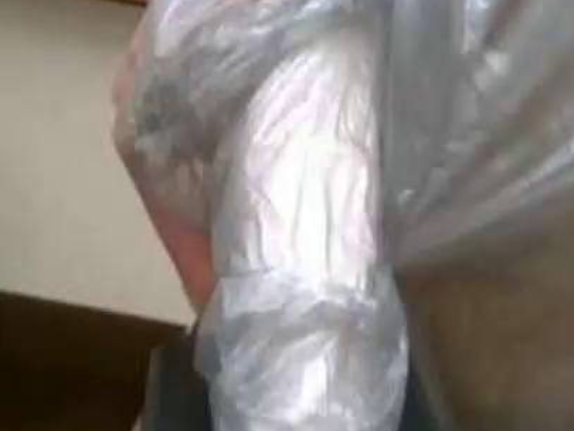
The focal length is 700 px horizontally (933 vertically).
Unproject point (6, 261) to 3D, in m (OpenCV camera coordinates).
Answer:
(-0.178, 0.021, 0.421)

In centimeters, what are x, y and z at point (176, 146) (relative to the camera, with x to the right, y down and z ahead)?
(-2.1, -0.9, 13.0)

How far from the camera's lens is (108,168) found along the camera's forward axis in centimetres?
40.8

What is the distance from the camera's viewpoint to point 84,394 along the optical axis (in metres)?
0.738

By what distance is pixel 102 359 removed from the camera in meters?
0.767

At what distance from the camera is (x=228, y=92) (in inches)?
4.85

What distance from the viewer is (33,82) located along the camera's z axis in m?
0.393

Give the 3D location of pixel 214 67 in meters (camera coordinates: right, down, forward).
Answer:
(-0.013, -0.019, 0.123)

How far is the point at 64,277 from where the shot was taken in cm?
42.5

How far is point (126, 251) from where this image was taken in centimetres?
42.2

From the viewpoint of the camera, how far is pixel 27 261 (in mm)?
421

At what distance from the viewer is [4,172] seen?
40.5cm
